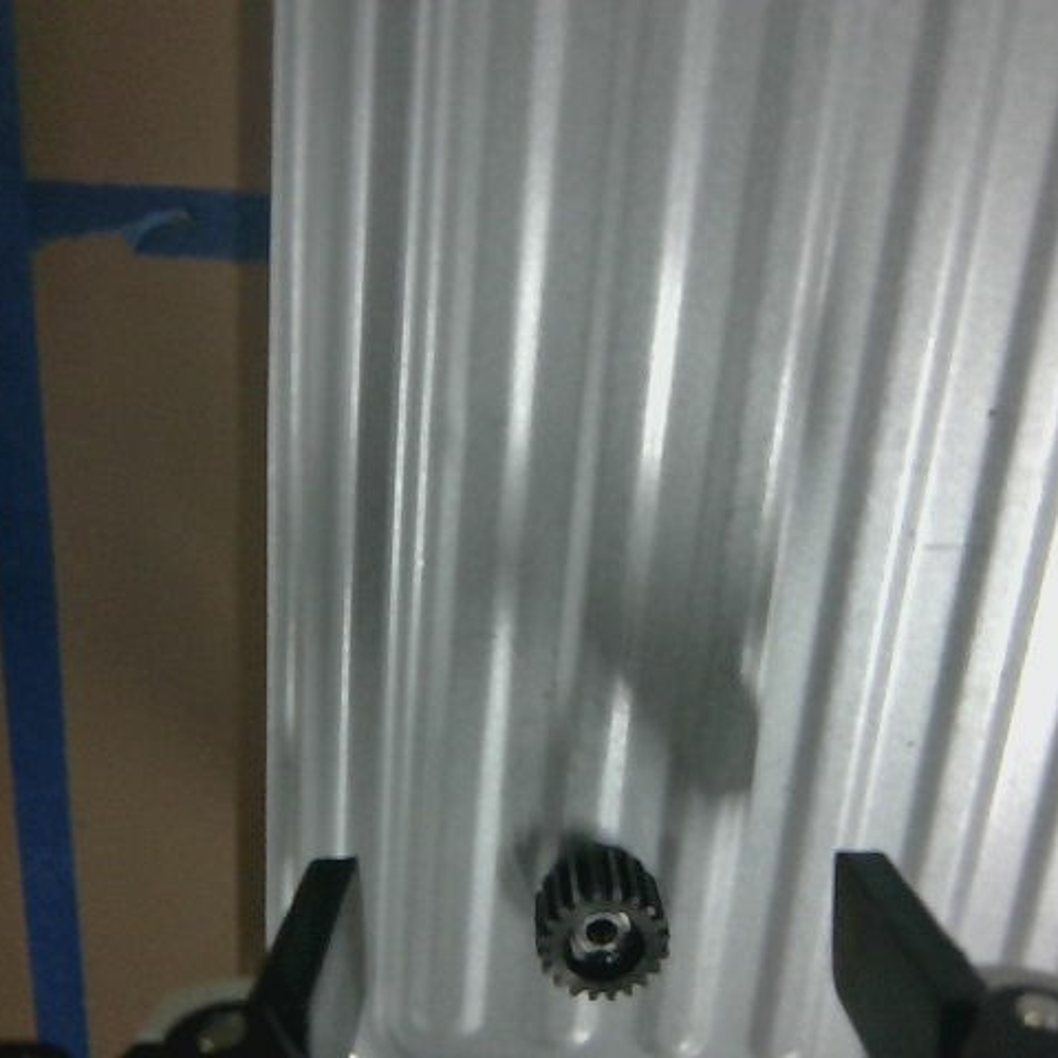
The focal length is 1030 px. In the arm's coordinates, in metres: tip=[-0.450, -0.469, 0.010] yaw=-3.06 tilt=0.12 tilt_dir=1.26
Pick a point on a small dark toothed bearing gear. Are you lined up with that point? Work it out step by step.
Small dark toothed bearing gear: pixel (598, 915)
Where the gripper would land: (592, 868)
Error right in the picture: about 0.001 m
Error up in the picture: about -0.008 m
Picture right, in the arm's axes = (cos(yaw), sin(yaw)) = (cos(-3.06), sin(-3.06)) = (-0.997, -0.082)
Picture up, in the arm's axes = (-sin(yaw), cos(yaw)) = (0.082, -0.997)
Move = error right * picture right + error up * picture up = 0.001 * (-0.997, -0.082) + (-0.008) * (0.082, -0.997) = (-0.002, 0.008) m
Goal = tip + move = (-0.450, -0.469) + (-0.002, 0.008) = (-0.452, -0.461) m
Length of the move = sqrt((-0.002)^2 + 0.008^2) = 0.008 m
Lined up (within 0.02 m)? 0.008 < 0.02, so yes
